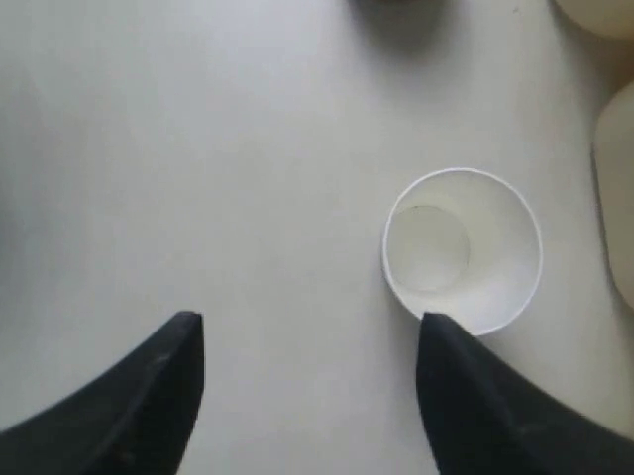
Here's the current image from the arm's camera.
What's the z-distance of the paper cup at pixel (x=463, y=252) from the camera? Round it.
30 cm

From the camera, how far is the surface at (x=383, y=89)? Round it.
31 cm

Next, the distance between the surface at (x=383, y=89) and the paper cup at pixel (x=463, y=252). Round it.
12 cm

Length of the straight line joining the surface at (x=262, y=238) and the surface at (x=30, y=334)? Round it.
15 cm

Could you estimate how far the surface at (x=30, y=334) is from the camera? Round it.
30 cm

From the camera, how far is the surface at (x=318, y=301)? Round it.
30 cm

